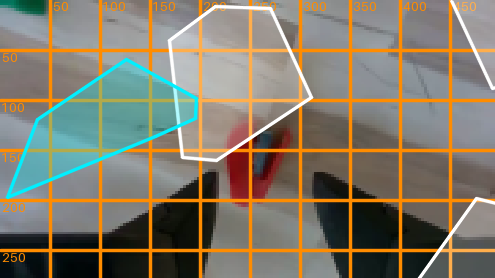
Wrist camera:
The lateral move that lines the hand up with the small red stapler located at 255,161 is 0.7cm left.
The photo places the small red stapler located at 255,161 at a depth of 10.9cm.
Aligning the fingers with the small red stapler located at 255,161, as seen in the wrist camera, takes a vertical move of 1.0cm up.
